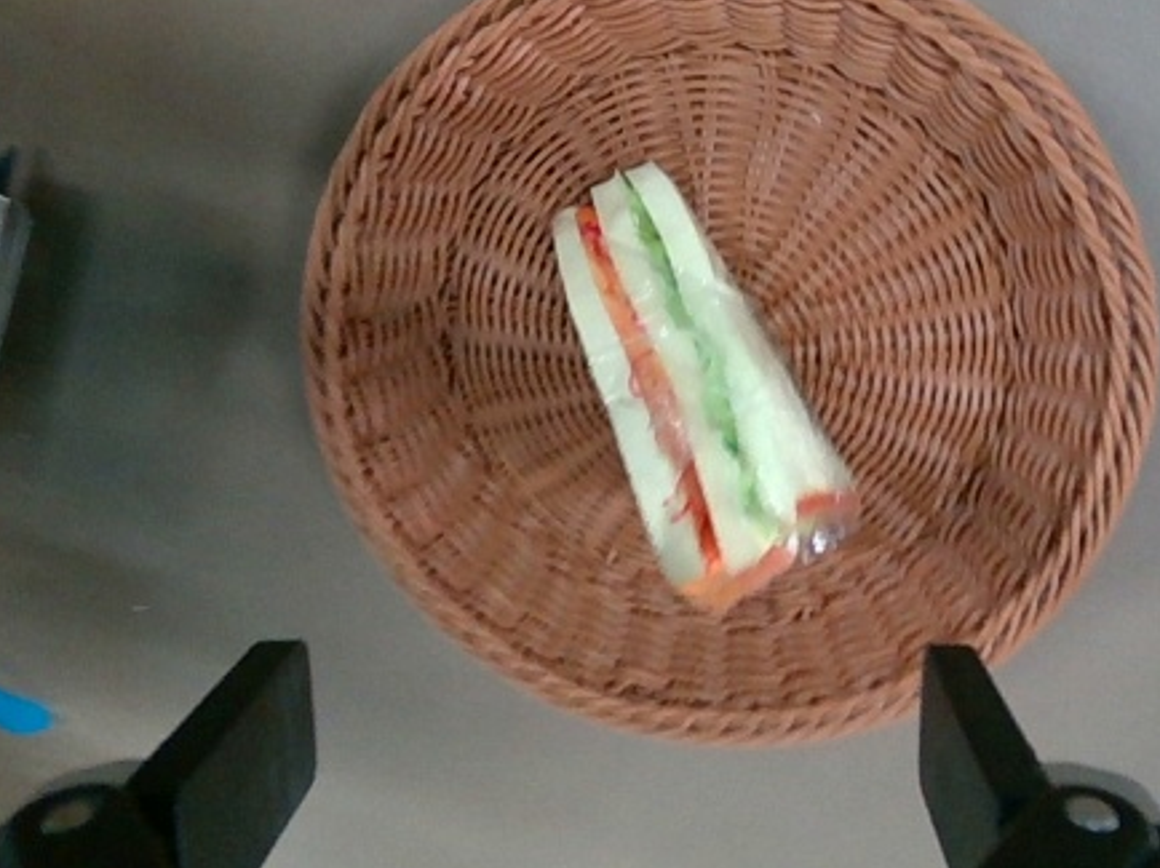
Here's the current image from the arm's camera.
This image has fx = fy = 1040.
### Is a leftward sweep from the image centre the one that risks meeting the reddish-brown wicker basket located at x=894, y=172?
no

### Which would take fewer copies to span the length of a table: the reddish-brown wicker basket located at x=894, y=172 or the sandwich?
the reddish-brown wicker basket

### Relative to the reddish-brown wicker basket located at x=894, y=172, is steering to the right a move toward or away from it?
toward

